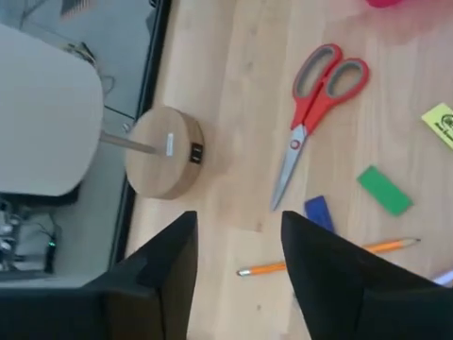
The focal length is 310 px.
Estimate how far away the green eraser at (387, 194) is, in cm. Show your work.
Actual span ≈ 4.7 cm
Opposite edges: (364, 171), (404, 210)
Span in the image = √((404 - 364)² + (210 - 171)²) = 56 px
Depth = focal length · actual span / span in the image = 310 · 4.7 / 56 = 26.0 cm
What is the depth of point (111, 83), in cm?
252.6
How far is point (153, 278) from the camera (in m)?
0.062
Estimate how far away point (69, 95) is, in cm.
27.8
